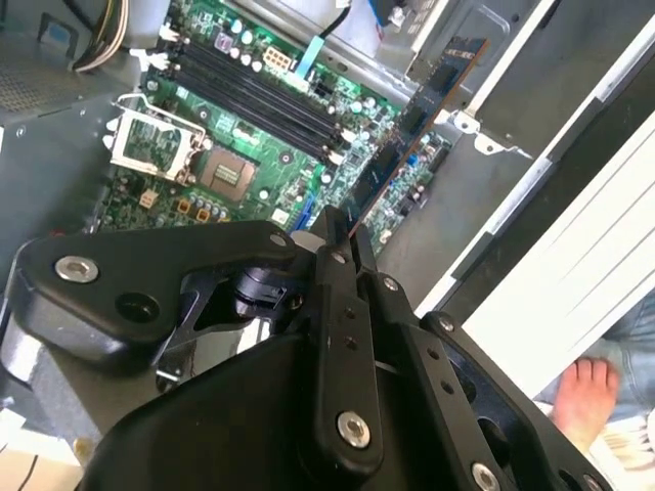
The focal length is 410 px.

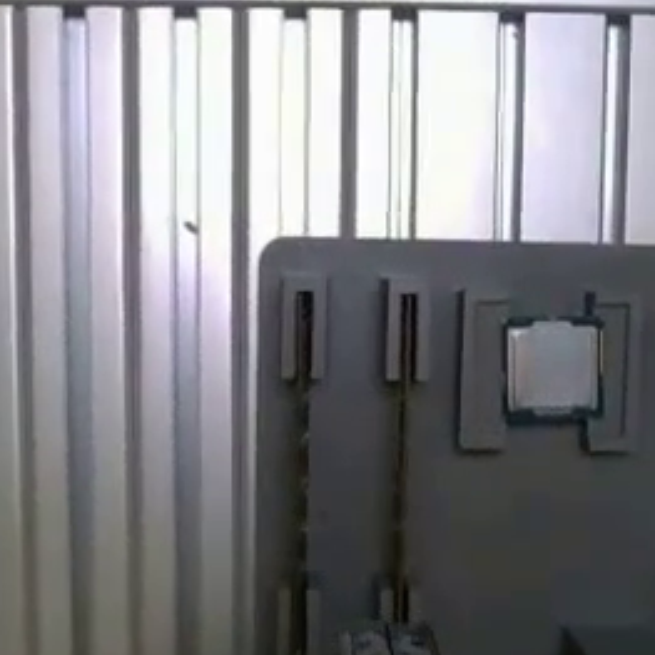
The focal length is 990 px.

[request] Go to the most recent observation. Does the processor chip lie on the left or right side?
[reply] Right
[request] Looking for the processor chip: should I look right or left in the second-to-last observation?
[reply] Left
